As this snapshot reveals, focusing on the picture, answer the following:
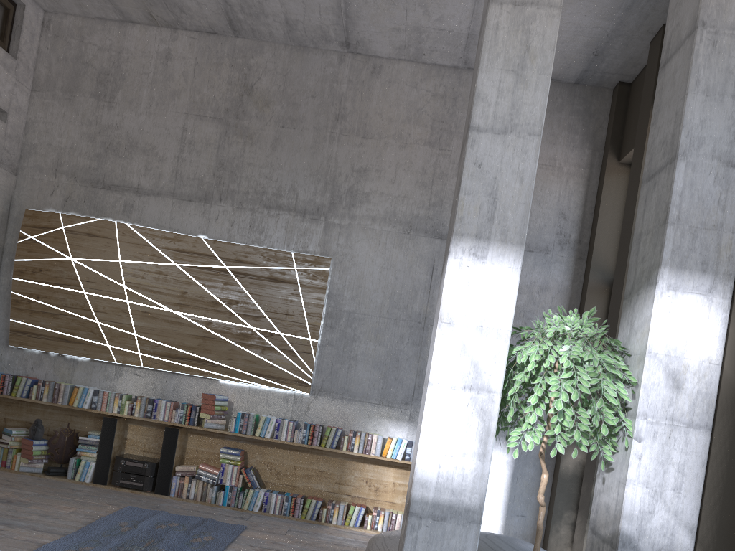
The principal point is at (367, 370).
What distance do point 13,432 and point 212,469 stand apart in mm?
2179

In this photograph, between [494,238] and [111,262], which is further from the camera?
[111,262]

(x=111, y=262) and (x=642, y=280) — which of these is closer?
(x=642, y=280)

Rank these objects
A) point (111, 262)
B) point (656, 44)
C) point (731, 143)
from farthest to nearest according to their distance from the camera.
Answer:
point (111, 262)
point (656, 44)
point (731, 143)

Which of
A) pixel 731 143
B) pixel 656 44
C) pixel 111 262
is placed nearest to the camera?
pixel 731 143

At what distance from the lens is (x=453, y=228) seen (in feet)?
11.5

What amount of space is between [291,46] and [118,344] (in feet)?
12.5

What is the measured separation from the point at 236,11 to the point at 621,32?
3814mm

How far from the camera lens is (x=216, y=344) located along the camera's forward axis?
689 centimetres

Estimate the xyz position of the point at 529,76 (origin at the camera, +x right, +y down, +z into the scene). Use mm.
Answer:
(897, -1630, 3490)

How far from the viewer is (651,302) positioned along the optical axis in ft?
11.4

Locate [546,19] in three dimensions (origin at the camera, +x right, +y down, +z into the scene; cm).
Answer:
(99, -195, 349)

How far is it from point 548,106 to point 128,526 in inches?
237

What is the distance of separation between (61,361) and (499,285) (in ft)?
18.0

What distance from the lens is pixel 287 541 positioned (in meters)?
5.77

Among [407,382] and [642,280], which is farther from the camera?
[407,382]

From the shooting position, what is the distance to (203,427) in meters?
6.66

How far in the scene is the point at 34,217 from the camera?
22.5ft

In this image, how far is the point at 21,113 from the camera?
7.02 metres

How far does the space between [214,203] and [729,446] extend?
562cm

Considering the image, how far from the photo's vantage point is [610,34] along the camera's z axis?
589 centimetres

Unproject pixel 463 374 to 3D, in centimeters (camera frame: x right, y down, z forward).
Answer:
(53, 2, 347)

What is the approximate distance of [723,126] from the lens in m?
3.44
